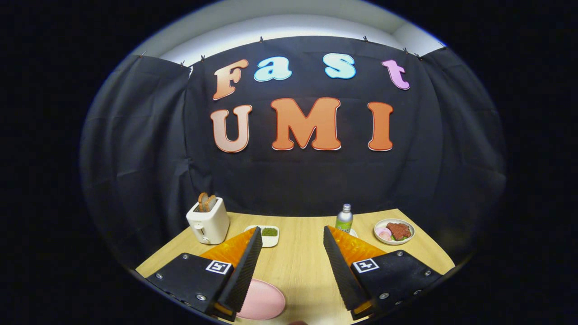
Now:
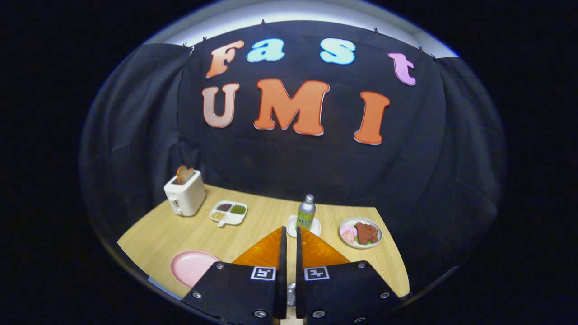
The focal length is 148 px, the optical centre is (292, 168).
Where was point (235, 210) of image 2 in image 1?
[266, 233]
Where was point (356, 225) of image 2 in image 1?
[387, 226]
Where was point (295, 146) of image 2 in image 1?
[315, 162]
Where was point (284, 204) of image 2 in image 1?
[313, 220]
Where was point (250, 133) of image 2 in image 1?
[267, 155]
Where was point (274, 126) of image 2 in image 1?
[293, 145]
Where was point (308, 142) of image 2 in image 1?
[327, 157]
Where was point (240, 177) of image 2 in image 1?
[260, 200]
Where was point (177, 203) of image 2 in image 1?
[203, 231]
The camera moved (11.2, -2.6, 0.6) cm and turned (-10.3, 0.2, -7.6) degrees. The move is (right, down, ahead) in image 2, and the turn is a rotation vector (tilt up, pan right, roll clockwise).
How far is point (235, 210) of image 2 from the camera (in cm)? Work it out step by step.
Same point in image 1: (266, 233)
Lens distortion: too large to triangulate
Depth by eye ≈ 60.3 cm
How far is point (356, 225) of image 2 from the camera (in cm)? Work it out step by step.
Same point in image 1: (387, 226)
Lens distortion: too large to triangulate
Depth by eye ≈ 53.9 cm
